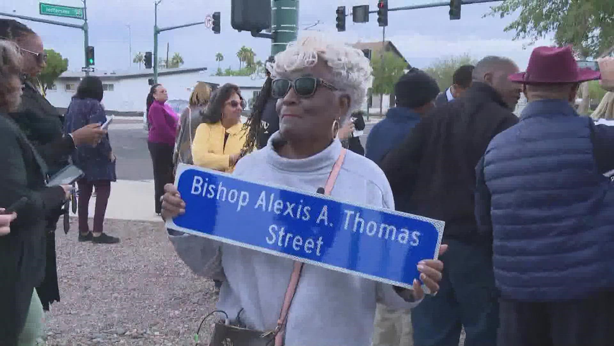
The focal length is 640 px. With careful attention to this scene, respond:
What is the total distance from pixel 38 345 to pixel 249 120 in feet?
7.11

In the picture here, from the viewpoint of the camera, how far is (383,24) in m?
22.4

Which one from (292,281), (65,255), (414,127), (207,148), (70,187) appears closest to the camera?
(292,281)

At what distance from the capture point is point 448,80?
7038cm

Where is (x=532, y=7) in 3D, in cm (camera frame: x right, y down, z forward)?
(813, -597, 2300)

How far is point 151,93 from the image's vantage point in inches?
340

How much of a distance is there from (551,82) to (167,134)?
19.7 feet

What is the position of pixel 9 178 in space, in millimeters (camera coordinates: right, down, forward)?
(-1182, 21, 2533)

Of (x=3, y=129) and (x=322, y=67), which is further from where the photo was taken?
(x=3, y=129)

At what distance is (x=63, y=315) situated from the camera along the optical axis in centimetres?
509

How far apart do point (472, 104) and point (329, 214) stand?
1.81 metres

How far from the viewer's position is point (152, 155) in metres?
8.56

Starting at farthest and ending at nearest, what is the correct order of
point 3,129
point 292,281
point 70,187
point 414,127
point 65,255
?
point 65,255 > point 414,127 > point 70,187 > point 3,129 > point 292,281

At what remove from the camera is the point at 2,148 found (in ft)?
8.25

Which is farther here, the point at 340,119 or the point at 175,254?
the point at 175,254

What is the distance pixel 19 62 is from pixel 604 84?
279cm

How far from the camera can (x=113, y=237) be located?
7.63 metres

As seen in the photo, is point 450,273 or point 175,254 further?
point 175,254

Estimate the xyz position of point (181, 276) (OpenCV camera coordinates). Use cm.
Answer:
(-123, 101, 625)

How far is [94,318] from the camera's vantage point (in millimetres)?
5023

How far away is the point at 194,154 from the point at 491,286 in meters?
2.86

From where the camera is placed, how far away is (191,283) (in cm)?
602

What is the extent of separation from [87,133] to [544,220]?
2777mm
